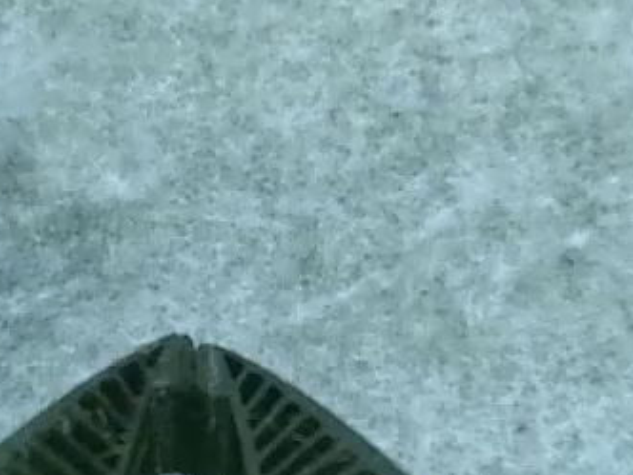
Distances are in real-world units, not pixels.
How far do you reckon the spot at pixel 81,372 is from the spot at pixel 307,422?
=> 4.3 cm.
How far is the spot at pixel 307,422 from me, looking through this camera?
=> 10.8 cm.
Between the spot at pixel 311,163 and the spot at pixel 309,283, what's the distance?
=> 2.0 cm.
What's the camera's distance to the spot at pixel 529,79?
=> 14.6 cm.
